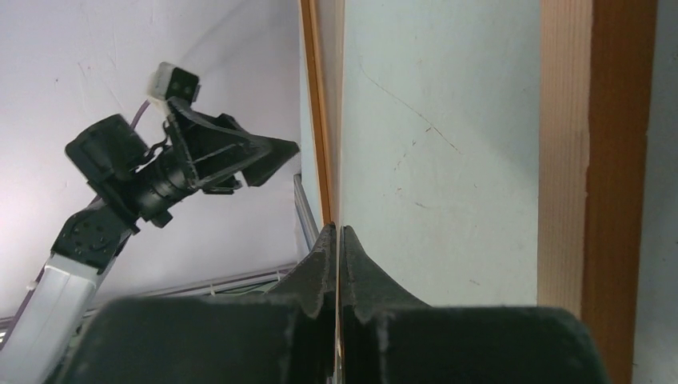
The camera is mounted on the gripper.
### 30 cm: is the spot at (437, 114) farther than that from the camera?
no

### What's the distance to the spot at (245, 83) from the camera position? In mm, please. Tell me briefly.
The spot at (245, 83) sits 583 mm from the camera.

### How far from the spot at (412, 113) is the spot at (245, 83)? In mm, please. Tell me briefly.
The distance from the spot at (245, 83) to the spot at (412, 113) is 454 mm.

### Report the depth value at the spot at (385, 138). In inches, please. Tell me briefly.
The distance from the camera to the spot at (385, 138) is 9.7 in.

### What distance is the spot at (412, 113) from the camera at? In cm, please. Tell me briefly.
The distance from the camera to the spot at (412, 113) is 20.3 cm.

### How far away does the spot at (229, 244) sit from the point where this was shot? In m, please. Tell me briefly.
Relative to the camera, the spot at (229, 244) sits at a depth of 0.789 m.

